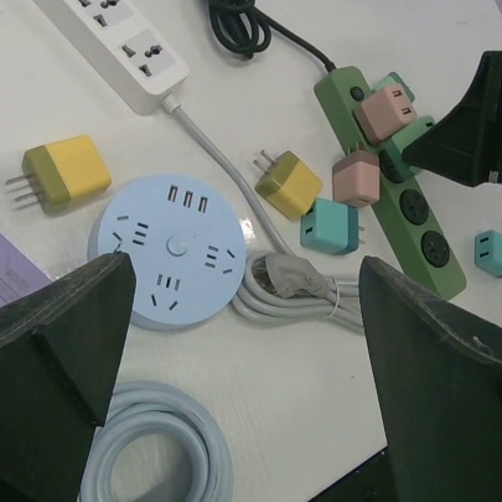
<question>If the round blue socket hub tows the yellow plug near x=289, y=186 behind it, which way is the pair heading in the image, left or right?</question>
<answer>left</answer>
<question>Does a push to the right in the image carry the yellow plug away from or toward the round blue socket hub?</question>
<answer>away from</answer>
